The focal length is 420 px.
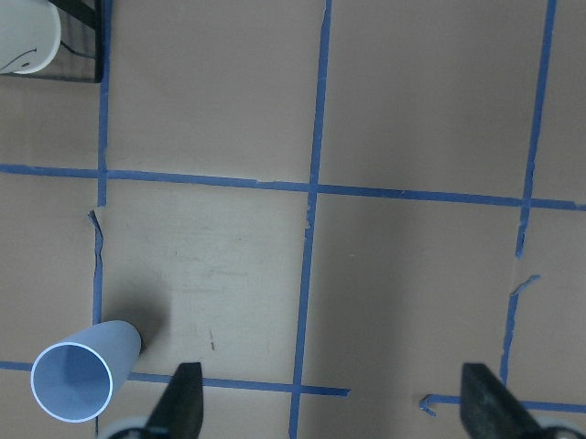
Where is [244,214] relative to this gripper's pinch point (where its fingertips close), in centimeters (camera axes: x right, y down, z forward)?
(-7.1, -6.3, 32.1)

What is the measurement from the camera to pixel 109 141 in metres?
0.471

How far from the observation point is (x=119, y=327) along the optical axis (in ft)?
1.549

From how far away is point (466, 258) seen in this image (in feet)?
1.603

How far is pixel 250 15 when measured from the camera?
458 millimetres

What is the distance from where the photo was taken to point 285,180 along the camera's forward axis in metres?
0.477

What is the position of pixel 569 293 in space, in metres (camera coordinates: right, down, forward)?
(0.319, 0.087, 0.494)

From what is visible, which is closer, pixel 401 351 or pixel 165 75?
pixel 165 75

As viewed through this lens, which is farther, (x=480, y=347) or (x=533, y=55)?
(x=480, y=347)

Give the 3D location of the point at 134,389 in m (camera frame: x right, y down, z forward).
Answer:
(-0.194, 0.203, 0.504)

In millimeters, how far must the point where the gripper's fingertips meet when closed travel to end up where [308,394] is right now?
376

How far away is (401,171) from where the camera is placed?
478mm

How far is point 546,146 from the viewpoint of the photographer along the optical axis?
0.476 metres

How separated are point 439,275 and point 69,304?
16.96 inches

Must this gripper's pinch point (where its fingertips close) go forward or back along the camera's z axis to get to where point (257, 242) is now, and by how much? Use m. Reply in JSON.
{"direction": "forward", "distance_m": 0.324}

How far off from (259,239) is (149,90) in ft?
0.671

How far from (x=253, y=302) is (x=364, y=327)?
0.134m

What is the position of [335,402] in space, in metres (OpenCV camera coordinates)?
(0.046, 0.220, 0.506)

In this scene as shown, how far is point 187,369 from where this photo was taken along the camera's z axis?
0.456 ft

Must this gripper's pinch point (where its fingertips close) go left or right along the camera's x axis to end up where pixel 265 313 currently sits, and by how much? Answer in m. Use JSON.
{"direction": "left", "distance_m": 0.049}

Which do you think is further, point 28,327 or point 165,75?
point 28,327

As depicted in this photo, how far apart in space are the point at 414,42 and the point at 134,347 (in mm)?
456

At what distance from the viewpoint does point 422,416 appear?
509 mm

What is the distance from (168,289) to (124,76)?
0.243 meters

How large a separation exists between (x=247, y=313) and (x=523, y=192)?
345 millimetres
